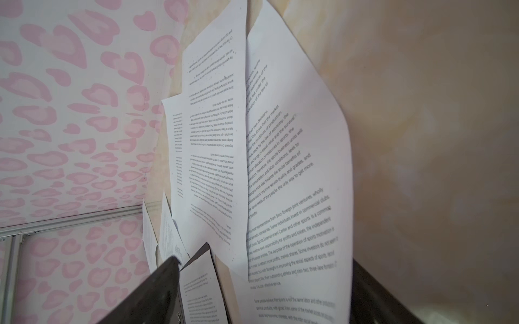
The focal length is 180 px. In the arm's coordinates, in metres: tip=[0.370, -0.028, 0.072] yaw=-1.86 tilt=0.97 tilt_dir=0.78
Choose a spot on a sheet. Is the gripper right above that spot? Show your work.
Sheet: at (298, 287)
Spot straight below the gripper: (322, 232)
Gap right in the image ≈ -0.022 m
Gap up in the image ≈ -0.050 m
Image right, in the arm's axes = (cos(yaw), sin(yaw)) = (cos(-1.86), sin(-1.86)) = (-0.285, -0.958)
Image up, in the arm's axes = (-sin(yaw), cos(yaw)) = (0.958, -0.285)
Move = gap right * image right + gap up * image up = -0.022 * (-0.285, -0.958) + (-0.050) * (0.958, -0.285) = (-0.042, 0.035) m
Target = tip + move = (0.370, -0.028) + (-0.042, 0.035) = (0.328, 0.007) m
Distance to move = sqrt((-0.042)^2 + 0.035^2) = 0.055 m
Lined up (within 0.02 m)? 0.055 >= 0.02, so no
